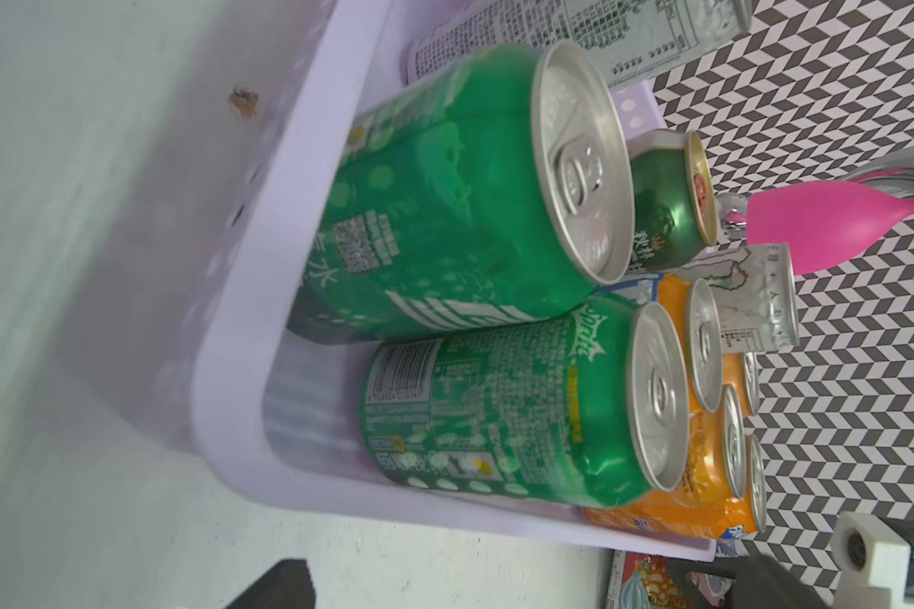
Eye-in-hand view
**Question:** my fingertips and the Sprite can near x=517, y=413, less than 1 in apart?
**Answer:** No.

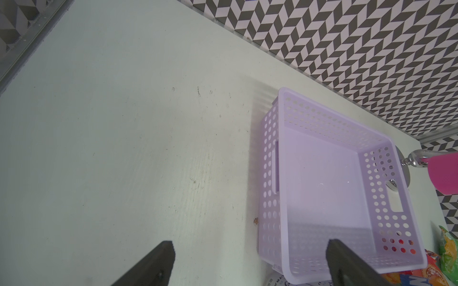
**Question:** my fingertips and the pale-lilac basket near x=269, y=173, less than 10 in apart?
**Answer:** Yes.

